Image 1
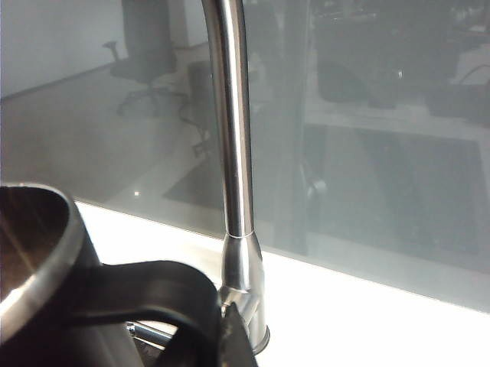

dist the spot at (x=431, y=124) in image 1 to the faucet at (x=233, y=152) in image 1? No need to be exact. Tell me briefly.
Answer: Straight line: 15 cm.
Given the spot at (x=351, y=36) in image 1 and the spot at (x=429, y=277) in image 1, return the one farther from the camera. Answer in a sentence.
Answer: My answer is the spot at (x=429, y=277) in image 1.
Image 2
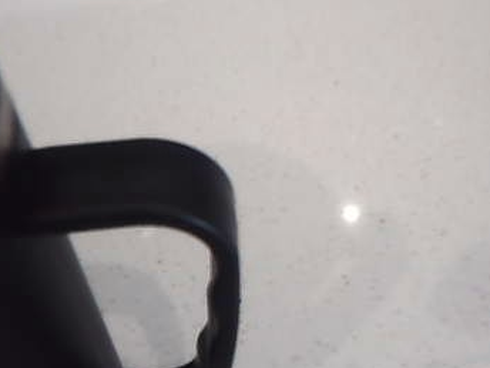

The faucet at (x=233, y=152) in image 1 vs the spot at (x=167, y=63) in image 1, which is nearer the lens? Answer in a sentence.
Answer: The faucet at (x=233, y=152) in image 1 is nearer.
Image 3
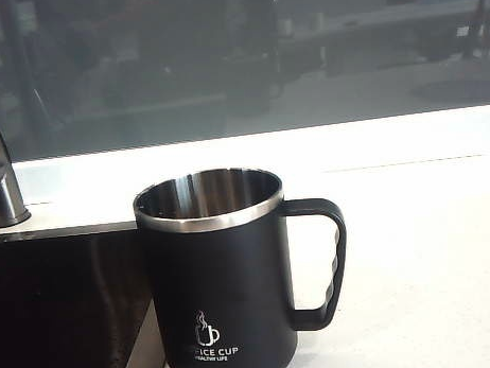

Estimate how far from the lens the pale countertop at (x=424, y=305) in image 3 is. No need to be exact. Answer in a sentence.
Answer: It's about 33 cm away.
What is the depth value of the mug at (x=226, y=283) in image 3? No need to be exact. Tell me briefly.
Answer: Estimated at 24 cm.
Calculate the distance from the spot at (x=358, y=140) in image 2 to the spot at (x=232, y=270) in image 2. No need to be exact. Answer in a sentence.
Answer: They're about 15 cm apart.
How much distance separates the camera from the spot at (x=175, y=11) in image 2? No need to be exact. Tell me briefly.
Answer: Roughly 33 cm from the viewpoint.
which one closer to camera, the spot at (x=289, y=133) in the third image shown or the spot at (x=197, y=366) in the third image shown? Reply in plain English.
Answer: The spot at (x=197, y=366) in the third image shown, by the look of it.
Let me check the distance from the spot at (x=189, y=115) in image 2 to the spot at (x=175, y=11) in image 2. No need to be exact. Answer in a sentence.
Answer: I'd say 8 cm.
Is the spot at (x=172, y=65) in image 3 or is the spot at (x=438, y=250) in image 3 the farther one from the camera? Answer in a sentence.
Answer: It's the spot at (x=172, y=65) in image 3.
